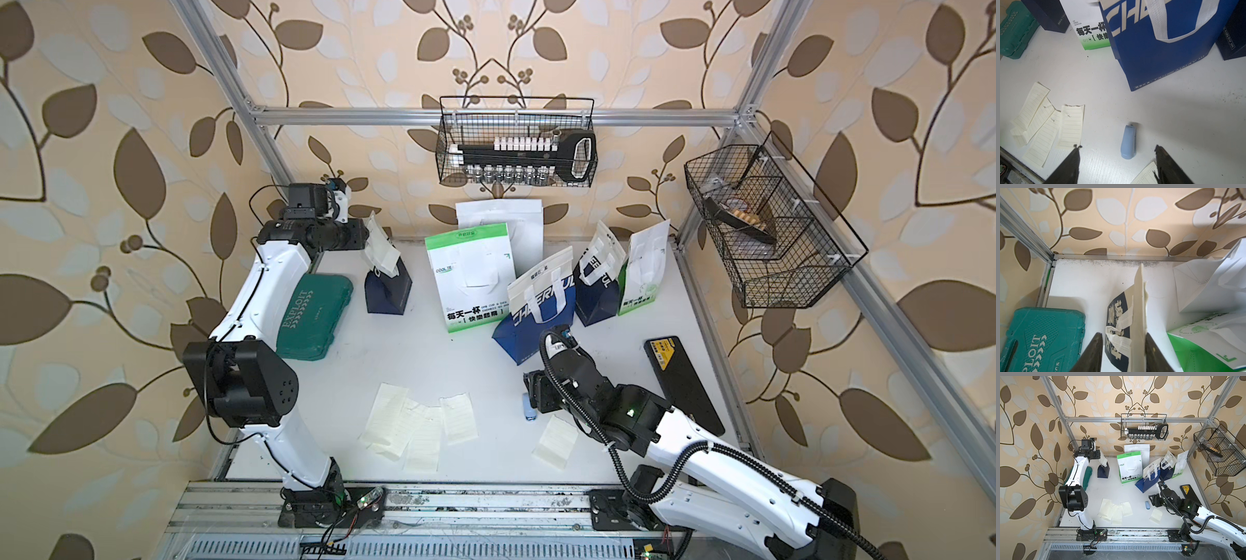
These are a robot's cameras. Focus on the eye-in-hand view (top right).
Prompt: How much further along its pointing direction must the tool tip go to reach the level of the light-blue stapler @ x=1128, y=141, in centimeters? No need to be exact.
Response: approximately 10 cm

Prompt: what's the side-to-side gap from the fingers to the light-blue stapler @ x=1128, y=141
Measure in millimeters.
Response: 24 mm right

